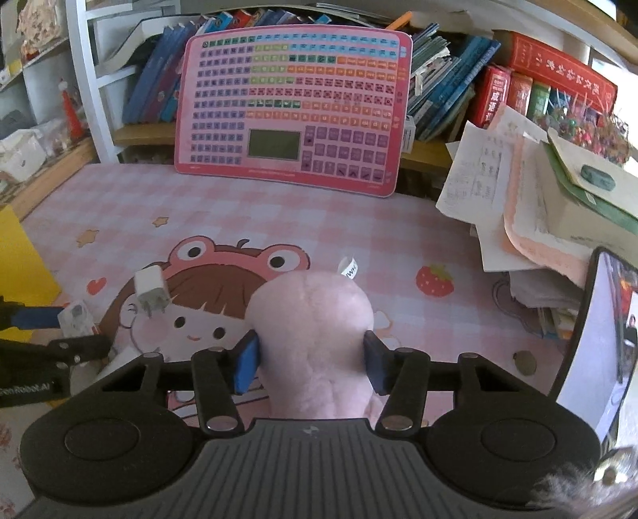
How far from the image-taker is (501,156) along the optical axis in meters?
0.257

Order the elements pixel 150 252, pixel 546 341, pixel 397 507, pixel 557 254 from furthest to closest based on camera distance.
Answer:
pixel 150 252 → pixel 546 341 → pixel 557 254 → pixel 397 507

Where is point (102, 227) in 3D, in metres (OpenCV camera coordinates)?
(-0.264, -0.050, 0.315)

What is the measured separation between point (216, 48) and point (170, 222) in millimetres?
250

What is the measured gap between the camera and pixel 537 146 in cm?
23.6

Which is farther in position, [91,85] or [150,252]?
[91,85]

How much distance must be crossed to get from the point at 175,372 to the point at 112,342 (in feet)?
0.593

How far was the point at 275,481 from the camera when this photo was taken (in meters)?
0.041

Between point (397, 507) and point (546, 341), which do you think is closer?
point (397, 507)

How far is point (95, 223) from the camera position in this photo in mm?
323

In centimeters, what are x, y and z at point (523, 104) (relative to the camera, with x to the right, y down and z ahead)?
(33.8, -25.2, 32.5)

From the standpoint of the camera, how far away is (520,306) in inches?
9.08

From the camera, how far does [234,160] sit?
0.370m

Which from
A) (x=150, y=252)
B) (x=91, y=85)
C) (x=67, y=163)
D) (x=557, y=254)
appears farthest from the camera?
(x=67, y=163)

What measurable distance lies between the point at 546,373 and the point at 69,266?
1.631 feet

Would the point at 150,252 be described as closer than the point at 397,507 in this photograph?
No

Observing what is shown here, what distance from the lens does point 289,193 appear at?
0.352m

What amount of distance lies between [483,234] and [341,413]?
0.166m

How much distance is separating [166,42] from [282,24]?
227 millimetres

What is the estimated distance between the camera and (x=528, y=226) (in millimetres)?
184

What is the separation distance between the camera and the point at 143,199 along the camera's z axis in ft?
1.161

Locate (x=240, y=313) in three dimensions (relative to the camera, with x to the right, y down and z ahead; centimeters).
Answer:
(-5.4, 3.8, 23.3)

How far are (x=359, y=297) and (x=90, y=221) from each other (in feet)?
1.241
